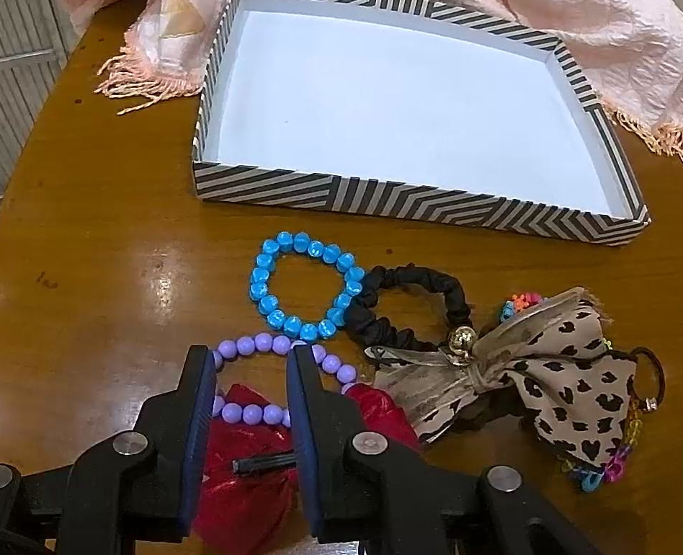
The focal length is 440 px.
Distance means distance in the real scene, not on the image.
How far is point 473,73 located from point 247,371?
0.32m

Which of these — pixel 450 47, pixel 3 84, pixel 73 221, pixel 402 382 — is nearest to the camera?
pixel 402 382

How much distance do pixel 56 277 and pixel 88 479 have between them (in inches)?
7.83

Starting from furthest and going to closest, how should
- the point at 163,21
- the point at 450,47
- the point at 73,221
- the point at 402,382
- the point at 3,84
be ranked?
the point at 3,84
the point at 450,47
the point at 163,21
the point at 73,221
the point at 402,382

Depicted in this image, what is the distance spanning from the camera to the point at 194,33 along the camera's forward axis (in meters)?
0.29

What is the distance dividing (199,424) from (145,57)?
32.6 centimetres

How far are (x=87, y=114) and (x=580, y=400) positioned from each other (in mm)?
355

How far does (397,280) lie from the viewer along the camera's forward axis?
0.24 meters

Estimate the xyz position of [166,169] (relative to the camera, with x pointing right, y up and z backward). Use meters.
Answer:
(-0.113, 0.070, -0.265)

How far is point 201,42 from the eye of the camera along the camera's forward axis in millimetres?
296

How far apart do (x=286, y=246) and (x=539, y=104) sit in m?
0.29

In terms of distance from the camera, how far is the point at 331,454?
83mm

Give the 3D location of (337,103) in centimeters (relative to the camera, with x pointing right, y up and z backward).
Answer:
(0.0, 12.8, -31.2)

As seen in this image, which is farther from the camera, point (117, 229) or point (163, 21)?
point (163, 21)

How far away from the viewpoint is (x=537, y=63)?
1.302 feet

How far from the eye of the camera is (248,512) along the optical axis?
171 mm

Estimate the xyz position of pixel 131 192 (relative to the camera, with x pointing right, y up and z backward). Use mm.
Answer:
(-131, 53, -252)

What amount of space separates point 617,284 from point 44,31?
2.989ft

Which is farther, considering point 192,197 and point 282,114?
point 282,114

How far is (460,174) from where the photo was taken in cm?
30.2

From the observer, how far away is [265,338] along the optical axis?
21.8 cm

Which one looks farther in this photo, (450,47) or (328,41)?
(450,47)

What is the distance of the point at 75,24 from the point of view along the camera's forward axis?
370mm
